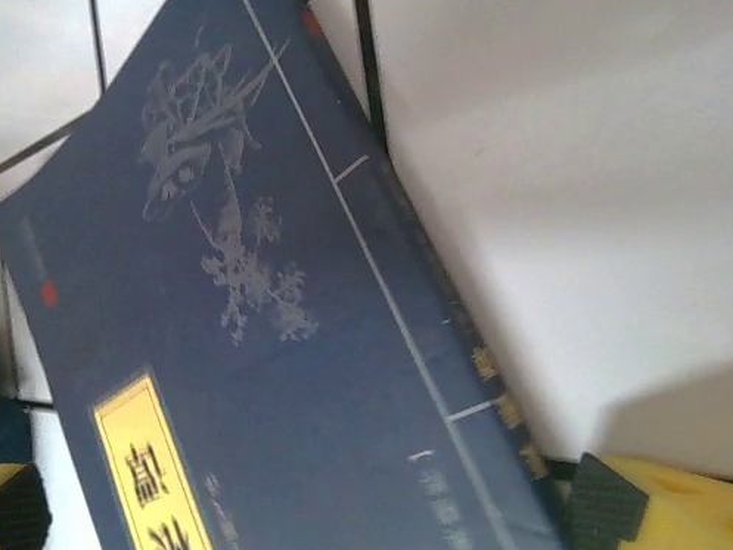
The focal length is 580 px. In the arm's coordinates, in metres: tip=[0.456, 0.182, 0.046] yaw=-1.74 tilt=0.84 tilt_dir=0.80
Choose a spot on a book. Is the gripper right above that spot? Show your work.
Book: at (310, 390)
Spot straight below the gripper: (389, 455)
Error right in the picture ≈ -0.018 m
Error up in the picture ≈ 0.010 m
Picture right, in the arm's axes = (cos(yaw), sin(yaw)) = (cos(-1.74), sin(-1.74)) = (-0.168, -0.986)
Picture up, in the arm's axes = (-sin(yaw), cos(yaw)) = (0.986, -0.168)
Move = error right · picture right + error up · picture up = -0.018 · (-0.168, -0.986) + 0.010 · (0.986, -0.168) = (0.013, 0.016) m
Goal = tip + move = (0.456, 0.182) + (0.013, 0.016) = (0.469, 0.198) m
Length of the move = √(0.013² + 0.016²) = 0.021 m
Lined up (within 0.02 m)? 0.021 ≥ 0.02, so no
